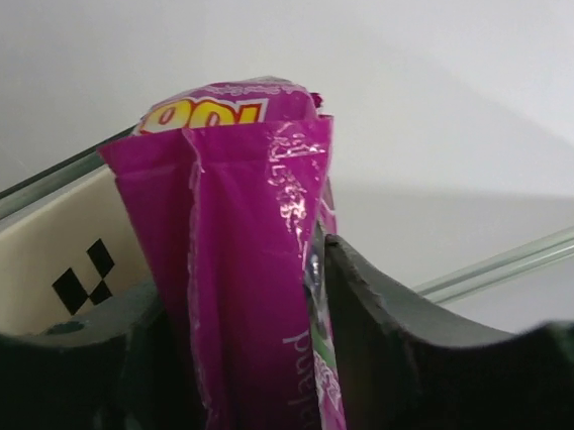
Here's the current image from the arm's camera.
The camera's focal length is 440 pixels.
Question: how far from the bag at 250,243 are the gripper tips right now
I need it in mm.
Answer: 75

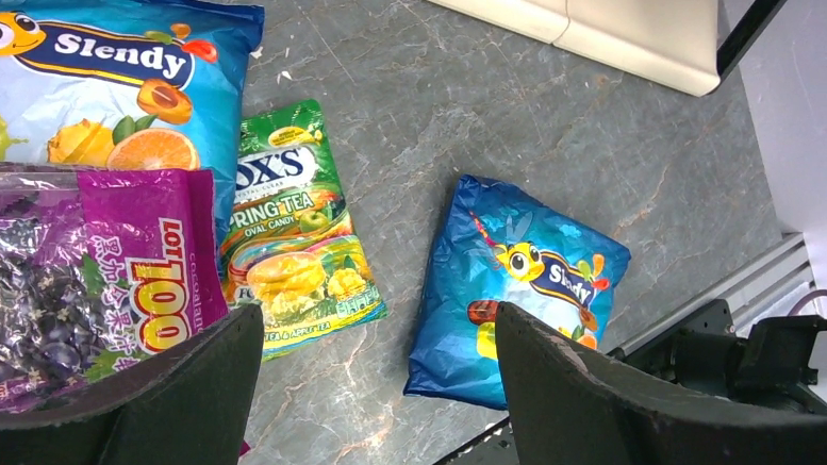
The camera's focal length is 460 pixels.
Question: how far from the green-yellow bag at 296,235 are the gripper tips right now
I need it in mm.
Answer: 177

